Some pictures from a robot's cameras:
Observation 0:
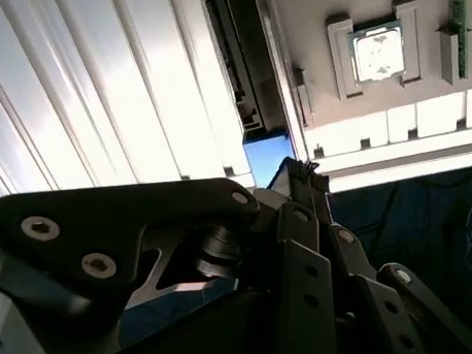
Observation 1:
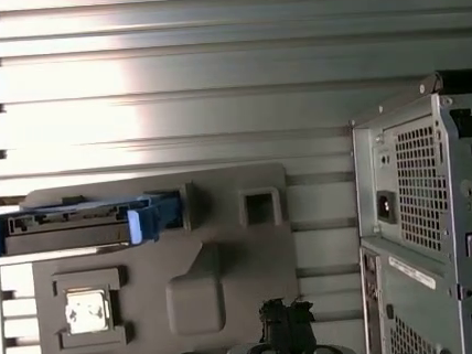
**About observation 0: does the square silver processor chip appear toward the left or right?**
right

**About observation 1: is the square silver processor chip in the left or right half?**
left

